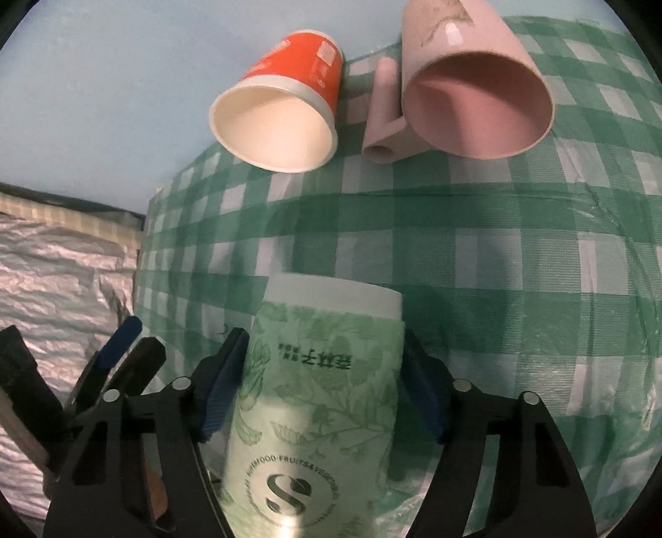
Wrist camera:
Pick the farther one: the green leaf-printed paper cup at pixel (322, 399) or the surface at (483, 89). Answer in a sentence.
Between the green leaf-printed paper cup at pixel (322, 399) and the surface at (483, 89), the one lying at greater depth is the surface at (483, 89).
Could you check if the surface at (272, 203) is closer to the camera than 0.08m? Answer yes or no.
no
Relative to the camera, is the surface at (219, 153) nearer than the surface at (433, 386)? Answer yes or no.
no
Between the surface at (272, 203) and the green leaf-printed paper cup at pixel (322, 399), what's the distance? Answer in a sentence.
Taking depth into account, the surface at (272, 203) and the green leaf-printed paper cup at pixel (322, 399) are 0.159m apart.
Estimate the camera's range to the surface at (122, 161). Answer in a sentence.
The picture puts the surface at (122, 161) at a depth of 0.292m.
please estimate depth for the surface at (396, 484)
Tell me briefly.
The surface at (396, 484) lies at roughly 0.106m from the camera.
The surface at (380, 147) is less than 0.09m from camera, true? Answer yes or no.
no
